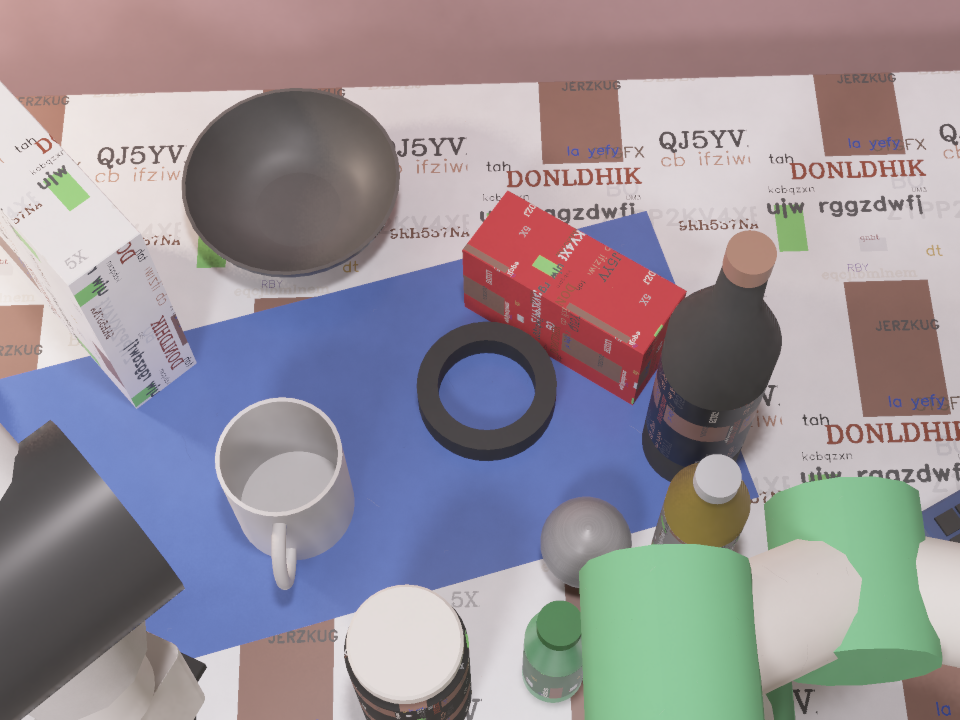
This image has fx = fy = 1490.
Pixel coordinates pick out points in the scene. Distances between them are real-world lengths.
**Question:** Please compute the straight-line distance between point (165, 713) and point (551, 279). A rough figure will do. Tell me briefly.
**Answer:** 50 centimetres or so.

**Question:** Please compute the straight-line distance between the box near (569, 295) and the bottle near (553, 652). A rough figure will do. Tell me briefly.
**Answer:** 27 centimetres or so.

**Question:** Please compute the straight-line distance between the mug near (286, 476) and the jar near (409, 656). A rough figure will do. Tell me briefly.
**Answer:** 25 centimetres or so.

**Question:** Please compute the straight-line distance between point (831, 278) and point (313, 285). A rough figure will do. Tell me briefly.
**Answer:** 42 centimetres or so.

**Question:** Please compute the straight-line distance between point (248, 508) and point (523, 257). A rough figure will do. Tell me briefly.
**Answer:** 28 centimetres or so.

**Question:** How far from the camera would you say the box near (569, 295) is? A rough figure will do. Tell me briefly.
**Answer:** Close to 110 centimetres.

